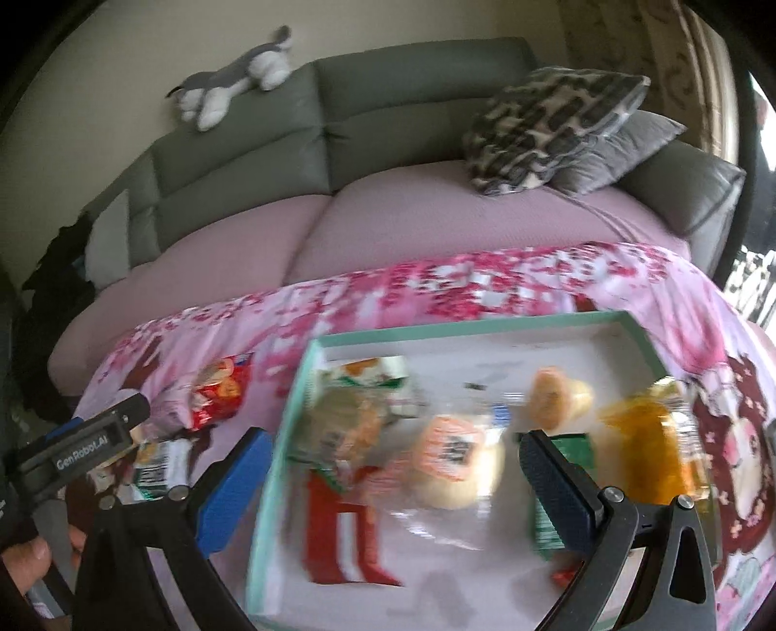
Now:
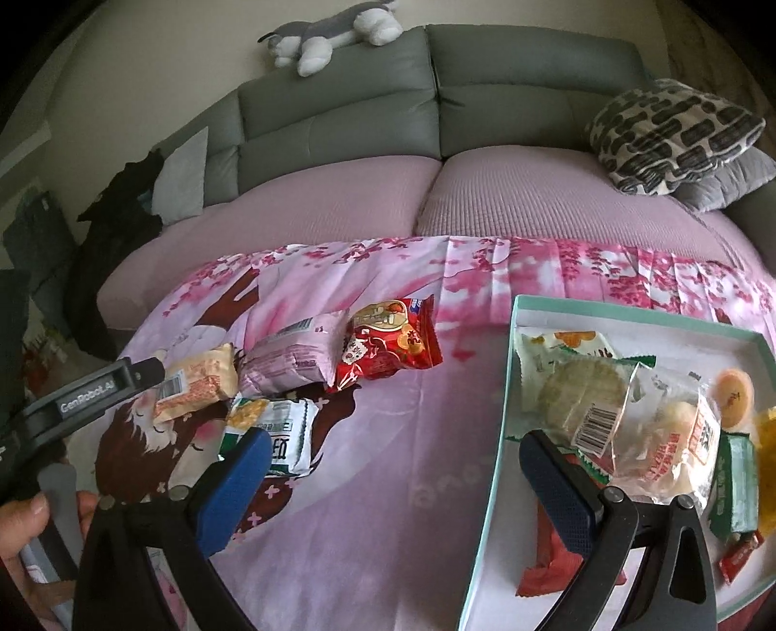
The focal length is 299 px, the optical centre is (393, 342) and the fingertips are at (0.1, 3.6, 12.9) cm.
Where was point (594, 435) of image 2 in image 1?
[327, 454]
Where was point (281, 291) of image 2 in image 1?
[173, 355]
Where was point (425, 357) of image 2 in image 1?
[242, 401]
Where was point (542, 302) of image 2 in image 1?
[341, 338]
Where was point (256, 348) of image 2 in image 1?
[152, 405]
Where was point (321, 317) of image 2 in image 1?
[183, 377]
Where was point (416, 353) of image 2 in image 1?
[232, 399]
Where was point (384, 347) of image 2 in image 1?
[213, 397]
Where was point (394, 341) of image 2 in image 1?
[216, 392]
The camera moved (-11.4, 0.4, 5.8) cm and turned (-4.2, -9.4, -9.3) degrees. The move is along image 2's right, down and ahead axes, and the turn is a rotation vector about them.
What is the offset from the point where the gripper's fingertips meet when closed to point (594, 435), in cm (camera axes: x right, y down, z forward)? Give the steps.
Same point in image 1: (327, 454)
Lens distortion: too large to triangulate
Estimated depth ≈ 11.3 cm
Right of the camera ≈ 9.5 cm
Down from the camera ≈ 4.4 cm
From the fingertips = (right, down, depth) - fingertips = (9.5, 4.4, 11.3) - (0.1, 3.6, 12.9) = (9.4, 0.8, -1.6) cm
Between the fingers? no
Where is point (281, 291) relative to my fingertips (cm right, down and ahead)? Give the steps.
Same point in image 1: (173, 355)
Lens distortion: too large to triangulate
Estimated depth ≈ 31.4 cm
Right of the camera ≈ -12.5 cm
Down from the camera ≈ -5.7 cm
From the fingertips = (right, down, depth) - fingertips = (-12.5, -5.7, 31.4) - (0.1, 3.6, 12.9) = (-12.6, -9.3, 18.5) cm
Between the fingers? no
